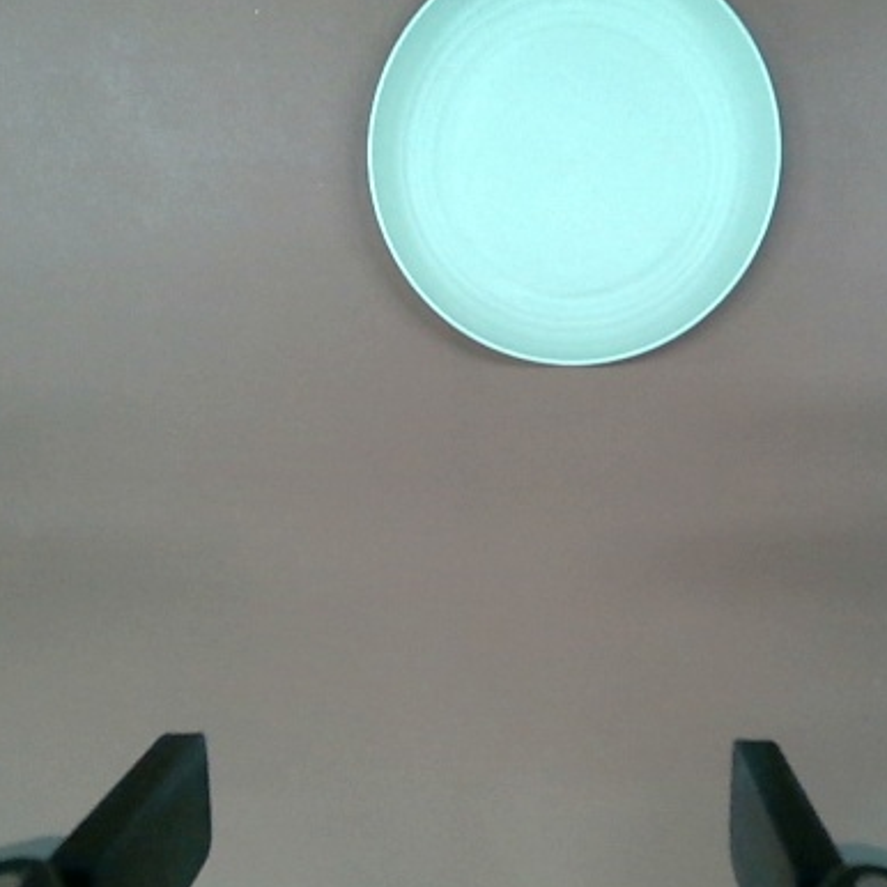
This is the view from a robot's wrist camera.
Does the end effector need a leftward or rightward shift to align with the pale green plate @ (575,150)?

Right.

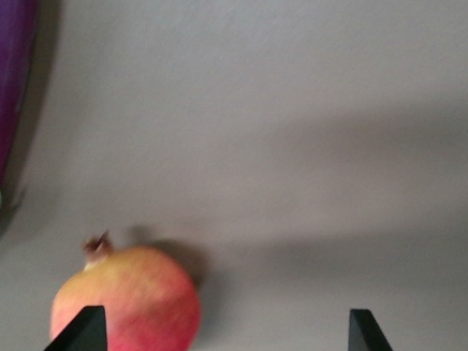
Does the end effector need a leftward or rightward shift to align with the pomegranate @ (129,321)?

Left.

